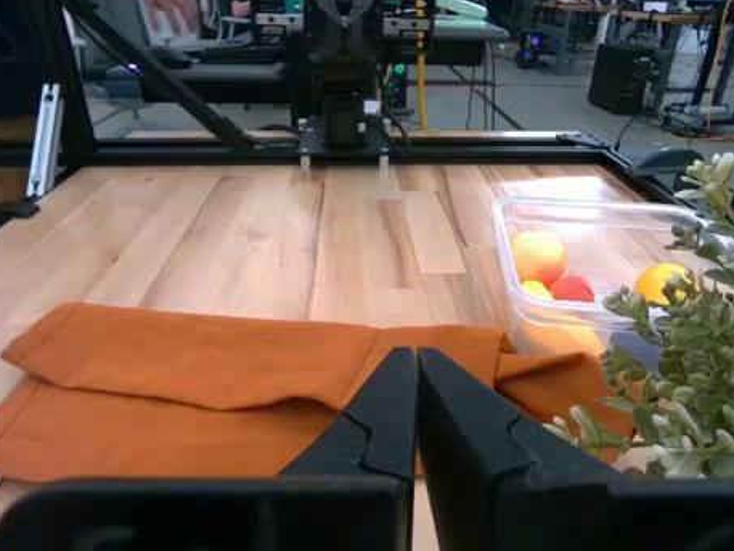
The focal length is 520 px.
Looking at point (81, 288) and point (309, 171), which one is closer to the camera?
point (81, 288)

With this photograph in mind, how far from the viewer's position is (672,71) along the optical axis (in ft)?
15.012

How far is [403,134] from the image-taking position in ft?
2.571

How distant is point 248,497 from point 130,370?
0.334m

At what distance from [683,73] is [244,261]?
5.342 metres

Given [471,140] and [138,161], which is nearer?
[138,161]

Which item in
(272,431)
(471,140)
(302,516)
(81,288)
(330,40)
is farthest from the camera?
(471,140)

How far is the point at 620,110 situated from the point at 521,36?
125.3 centimetres

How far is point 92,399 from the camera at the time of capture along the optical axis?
0.312 metres

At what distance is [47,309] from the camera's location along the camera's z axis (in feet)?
1.336

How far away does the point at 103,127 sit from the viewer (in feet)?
2.648

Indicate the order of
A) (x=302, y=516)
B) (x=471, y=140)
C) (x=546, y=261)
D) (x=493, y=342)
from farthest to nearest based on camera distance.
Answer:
(x=471, y=140), (x=546, y=261), (x=493, y=342), (x=302, y=516)

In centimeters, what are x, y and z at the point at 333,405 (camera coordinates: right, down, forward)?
(-1.9, 7.3, 28.9)

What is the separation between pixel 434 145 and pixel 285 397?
0.576 metres

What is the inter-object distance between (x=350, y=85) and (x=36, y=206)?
404mm

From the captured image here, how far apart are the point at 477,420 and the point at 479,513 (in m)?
0.012

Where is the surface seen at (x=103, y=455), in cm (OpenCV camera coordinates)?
(-13.9, 9.5, 27.2)

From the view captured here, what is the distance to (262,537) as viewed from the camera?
0.036 metres

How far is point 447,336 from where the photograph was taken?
34.7 centimetres

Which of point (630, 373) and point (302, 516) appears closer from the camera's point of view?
point (302, 516)

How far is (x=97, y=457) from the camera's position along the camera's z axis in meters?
0.270

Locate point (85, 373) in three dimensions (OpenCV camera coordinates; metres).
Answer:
(-0.177, 0.062, 0.327)

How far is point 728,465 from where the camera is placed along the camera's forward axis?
110 millimetres
